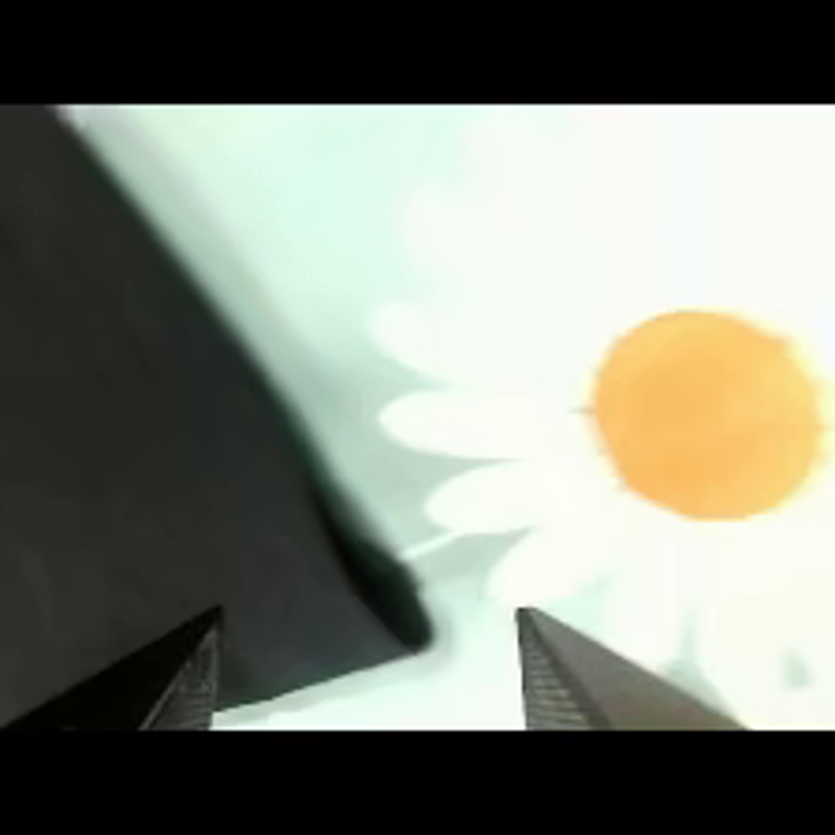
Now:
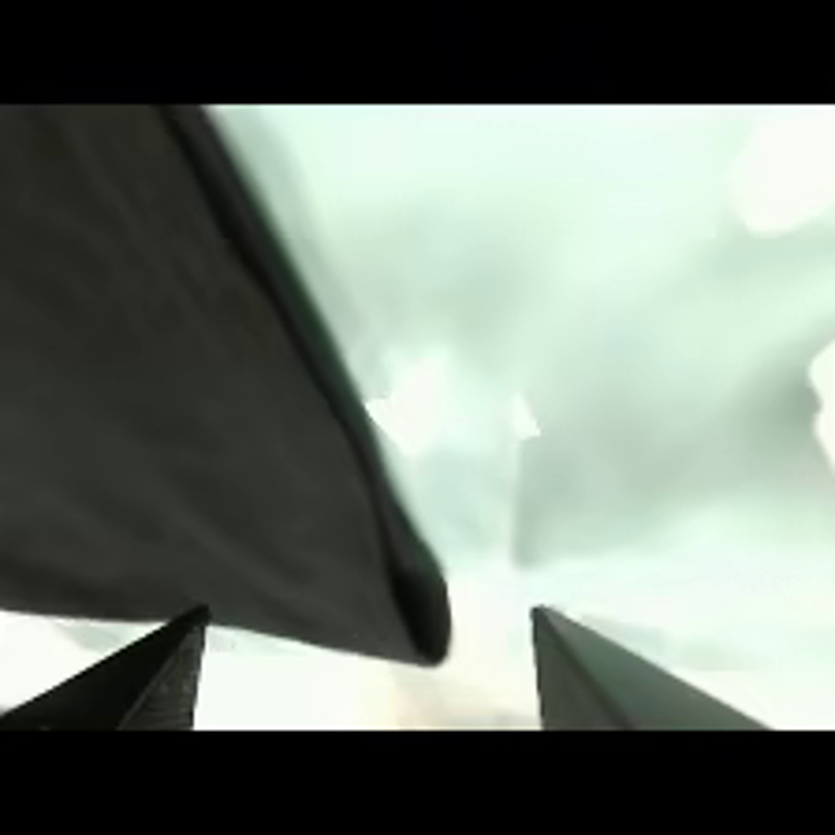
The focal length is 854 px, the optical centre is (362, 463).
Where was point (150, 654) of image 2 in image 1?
on the gripper
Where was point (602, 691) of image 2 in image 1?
on the gripper
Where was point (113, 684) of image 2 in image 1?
on the gripper
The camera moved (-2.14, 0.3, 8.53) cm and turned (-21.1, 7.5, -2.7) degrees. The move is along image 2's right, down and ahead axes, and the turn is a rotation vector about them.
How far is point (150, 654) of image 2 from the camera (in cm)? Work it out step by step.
In image 1: it moves with the camera, so can't triangulate
Depth by eye ~ 16.3 cm
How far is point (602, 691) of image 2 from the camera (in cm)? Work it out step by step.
In image 1: it moves with the camera, so can't triangulate
Depth by eye ~ 15.5 cm
